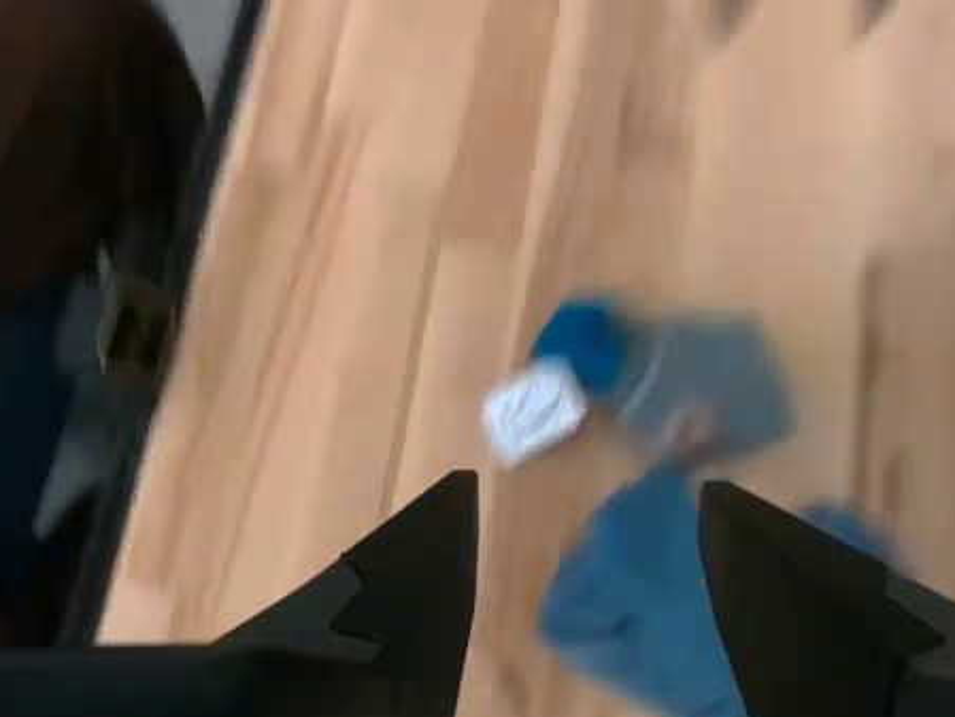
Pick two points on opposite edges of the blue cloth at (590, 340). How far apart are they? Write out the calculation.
Real size: about 4.3 cm
Endpoints: (552, 316), (624, 362)
Apparent size = sqrt((624 - 552)^2 + (362 - 316)^2) = 85 px
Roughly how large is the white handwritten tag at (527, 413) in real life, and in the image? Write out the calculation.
Real size: about 5.0 cm
Endpoints: (487, 435), (577, 386)
Apparent size = sqrt((577 - 487)^2 + (435 - 386)^2) = 102 px
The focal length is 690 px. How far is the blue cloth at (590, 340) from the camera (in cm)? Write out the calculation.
Depth = focal length * real size / apparent size = 690 * 4.3 / 85 = 34.9 cm
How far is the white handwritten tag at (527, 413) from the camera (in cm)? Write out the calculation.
Depth = focal length * real size / apparent size = 690 * 5.0 / 102 = 33.8 cm
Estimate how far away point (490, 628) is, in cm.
31.7
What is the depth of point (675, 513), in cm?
28.9
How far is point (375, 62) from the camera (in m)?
0.406
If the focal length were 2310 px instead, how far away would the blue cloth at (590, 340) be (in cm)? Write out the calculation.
Depth = focal length * real size / apparent size = 2310 * 4.3 / 85 = 116.9 cm
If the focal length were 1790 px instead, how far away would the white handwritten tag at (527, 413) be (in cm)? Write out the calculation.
Depth = focal length * real size / apparent size = 1790 * 5.0 / 102 = 87.7 cm
